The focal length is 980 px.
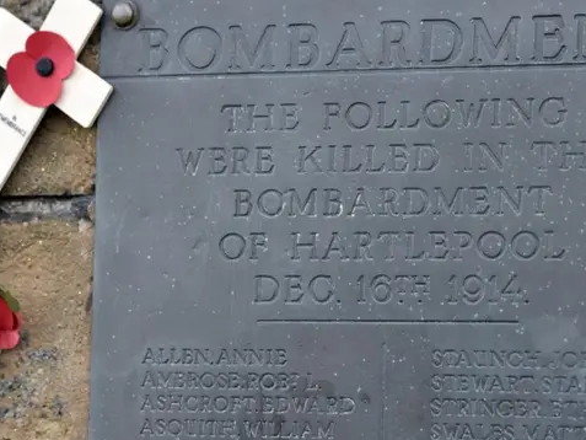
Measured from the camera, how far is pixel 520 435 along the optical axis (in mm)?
2632

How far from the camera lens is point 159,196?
2.87m

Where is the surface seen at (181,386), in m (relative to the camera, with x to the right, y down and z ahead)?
(-0.32, 0.48, 2.81)

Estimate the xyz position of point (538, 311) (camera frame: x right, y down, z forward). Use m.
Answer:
(0.67, 0.25, 2.64)

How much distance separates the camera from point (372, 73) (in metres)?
2.80

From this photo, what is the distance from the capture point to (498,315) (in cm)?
266

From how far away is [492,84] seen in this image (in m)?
2.73

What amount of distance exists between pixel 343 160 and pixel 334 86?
215 millimetres

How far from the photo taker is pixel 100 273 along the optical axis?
9.42ft

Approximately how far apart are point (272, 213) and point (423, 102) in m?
0.53

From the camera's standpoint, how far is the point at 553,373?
2628 millimetres

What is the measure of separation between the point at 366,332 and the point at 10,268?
3.59 ft

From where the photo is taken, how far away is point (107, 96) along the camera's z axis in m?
2.91

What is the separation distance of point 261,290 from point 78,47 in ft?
2.98

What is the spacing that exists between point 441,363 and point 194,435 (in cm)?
73

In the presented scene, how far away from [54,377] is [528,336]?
4.53 feet

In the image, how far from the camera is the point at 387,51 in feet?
9.18

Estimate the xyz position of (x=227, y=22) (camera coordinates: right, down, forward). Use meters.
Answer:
(-0.19, -0.58, 2.90)
